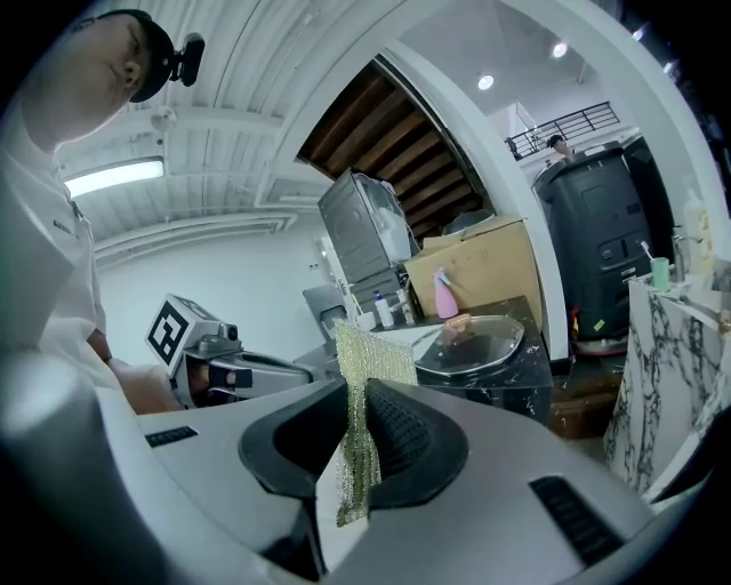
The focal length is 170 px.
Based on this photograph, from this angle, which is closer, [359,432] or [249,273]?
[359,432]

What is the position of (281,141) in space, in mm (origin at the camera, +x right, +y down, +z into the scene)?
(-774, -1437, 1222)

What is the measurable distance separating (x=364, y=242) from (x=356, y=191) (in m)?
0.399

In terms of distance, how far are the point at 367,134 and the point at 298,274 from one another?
2.180 m

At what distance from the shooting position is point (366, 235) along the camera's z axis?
49.40 inches

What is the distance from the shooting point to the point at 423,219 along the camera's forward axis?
2.567m

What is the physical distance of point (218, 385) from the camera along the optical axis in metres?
0.125

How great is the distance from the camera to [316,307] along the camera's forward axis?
2.563m

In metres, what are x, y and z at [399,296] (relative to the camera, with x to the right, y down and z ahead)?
(0.175, 0.017, 0.836)

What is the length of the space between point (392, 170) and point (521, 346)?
219.0 cm

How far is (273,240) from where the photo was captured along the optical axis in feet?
8.410

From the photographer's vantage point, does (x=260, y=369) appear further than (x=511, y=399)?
No

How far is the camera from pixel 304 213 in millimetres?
3018

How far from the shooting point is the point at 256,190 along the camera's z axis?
6.156 ft

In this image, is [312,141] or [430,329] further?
[312,141]

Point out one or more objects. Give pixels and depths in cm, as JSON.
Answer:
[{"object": "lid", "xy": [472, 342], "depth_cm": 39.7}]

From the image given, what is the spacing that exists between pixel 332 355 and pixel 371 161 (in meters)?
2.020

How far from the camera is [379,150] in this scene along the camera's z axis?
157.3cm
